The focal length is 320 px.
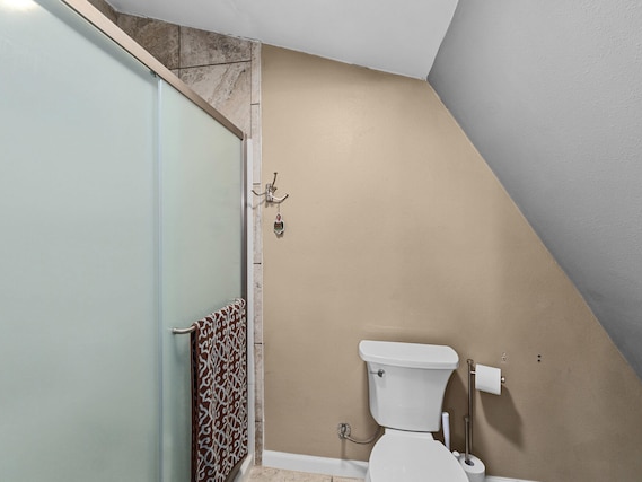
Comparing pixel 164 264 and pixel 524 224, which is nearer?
pixel 164 264

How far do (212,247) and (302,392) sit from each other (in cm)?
90

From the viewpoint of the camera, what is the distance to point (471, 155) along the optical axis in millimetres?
1567

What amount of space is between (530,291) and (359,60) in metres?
1.37

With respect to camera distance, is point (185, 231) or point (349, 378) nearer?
point (185, 231)

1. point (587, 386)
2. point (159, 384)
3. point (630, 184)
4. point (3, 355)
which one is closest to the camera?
point (3, 355)

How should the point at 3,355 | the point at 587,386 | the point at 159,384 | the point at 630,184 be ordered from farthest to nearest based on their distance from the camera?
1. the point at 587,386
2. the point at 159,384
3. the point at 630,184
4. the point at 3,355

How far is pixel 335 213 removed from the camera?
164 cm

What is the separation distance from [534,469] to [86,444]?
1.87 m

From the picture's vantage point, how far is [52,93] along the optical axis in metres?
0.70

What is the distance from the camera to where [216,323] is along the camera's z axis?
1248 mm

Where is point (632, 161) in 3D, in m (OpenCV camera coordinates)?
(0.79, -0.20, 0.84)

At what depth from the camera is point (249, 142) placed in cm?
168

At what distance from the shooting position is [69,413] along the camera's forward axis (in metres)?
0.74

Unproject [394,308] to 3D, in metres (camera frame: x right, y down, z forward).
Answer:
(0.36, 0.34, 1.62)

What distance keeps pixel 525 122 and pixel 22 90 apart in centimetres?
139

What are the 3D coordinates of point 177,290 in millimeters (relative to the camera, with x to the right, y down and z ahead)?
(-509, 176, 1123)

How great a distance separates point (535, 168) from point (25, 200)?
1539mm

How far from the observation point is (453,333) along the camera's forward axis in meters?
1.59

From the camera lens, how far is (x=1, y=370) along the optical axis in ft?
1.98

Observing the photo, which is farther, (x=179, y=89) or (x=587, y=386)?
(x=587, y=386)

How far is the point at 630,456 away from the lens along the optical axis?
4.92 feet

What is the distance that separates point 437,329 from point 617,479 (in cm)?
103
